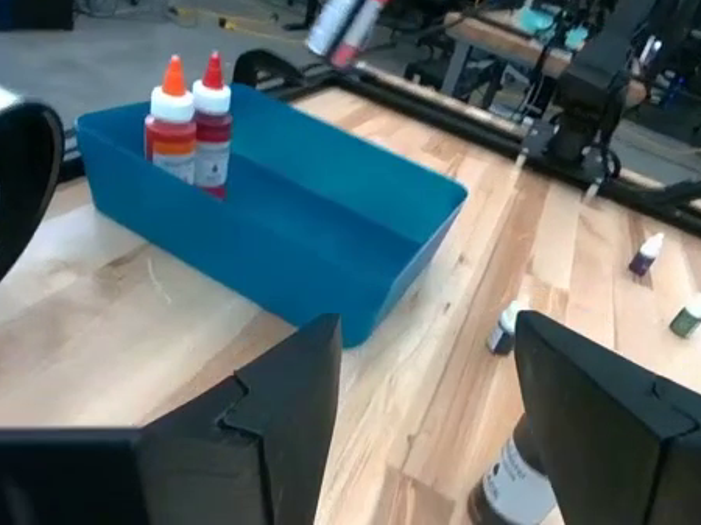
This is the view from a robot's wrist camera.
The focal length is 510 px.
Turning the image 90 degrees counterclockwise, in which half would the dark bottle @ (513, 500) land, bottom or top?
Top
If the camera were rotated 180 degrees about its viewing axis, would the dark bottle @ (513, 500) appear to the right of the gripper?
No
